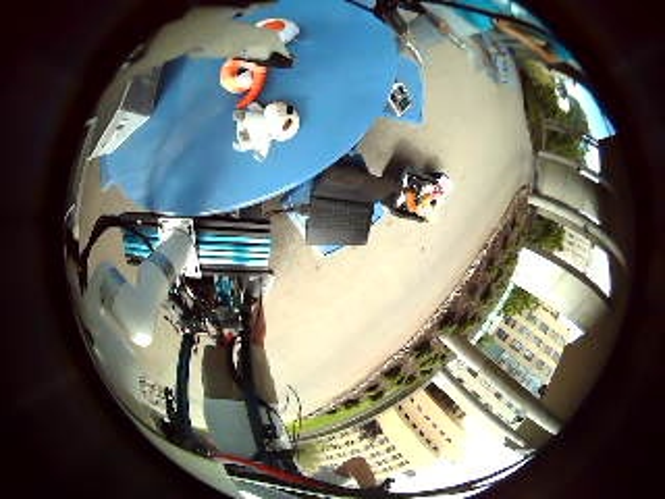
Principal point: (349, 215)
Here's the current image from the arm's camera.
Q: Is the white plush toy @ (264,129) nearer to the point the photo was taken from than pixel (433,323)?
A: yes
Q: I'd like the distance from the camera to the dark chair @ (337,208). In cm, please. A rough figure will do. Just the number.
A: 75
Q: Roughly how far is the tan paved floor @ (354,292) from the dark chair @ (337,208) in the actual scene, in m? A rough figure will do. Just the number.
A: 1.25
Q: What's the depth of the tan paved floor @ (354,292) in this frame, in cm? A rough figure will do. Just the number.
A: 171
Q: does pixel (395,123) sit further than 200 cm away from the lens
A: no
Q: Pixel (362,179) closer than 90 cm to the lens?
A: yes
